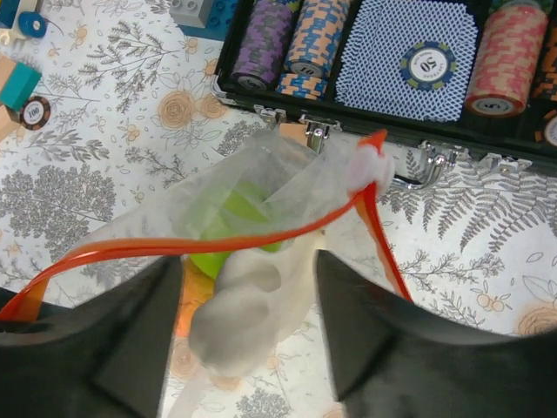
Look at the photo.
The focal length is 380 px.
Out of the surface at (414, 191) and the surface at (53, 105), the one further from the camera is the surface at (53, 105).
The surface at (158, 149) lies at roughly 37 cm from the camera.
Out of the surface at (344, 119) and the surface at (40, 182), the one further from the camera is the surface at (40, 182).
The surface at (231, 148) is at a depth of 35 cm.
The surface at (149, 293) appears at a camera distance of 10 cm.
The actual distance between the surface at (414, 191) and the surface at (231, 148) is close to 16 cm.
